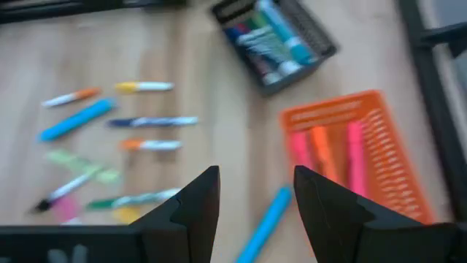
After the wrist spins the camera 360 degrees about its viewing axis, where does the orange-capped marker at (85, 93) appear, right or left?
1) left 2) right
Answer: 1)
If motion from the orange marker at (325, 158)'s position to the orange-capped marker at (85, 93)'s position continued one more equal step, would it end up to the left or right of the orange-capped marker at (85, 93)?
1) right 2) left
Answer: 2)
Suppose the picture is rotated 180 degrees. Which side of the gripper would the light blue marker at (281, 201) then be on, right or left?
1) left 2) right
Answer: 1)
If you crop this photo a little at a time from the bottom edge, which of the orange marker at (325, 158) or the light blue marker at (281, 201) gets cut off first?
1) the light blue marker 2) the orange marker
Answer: 1)
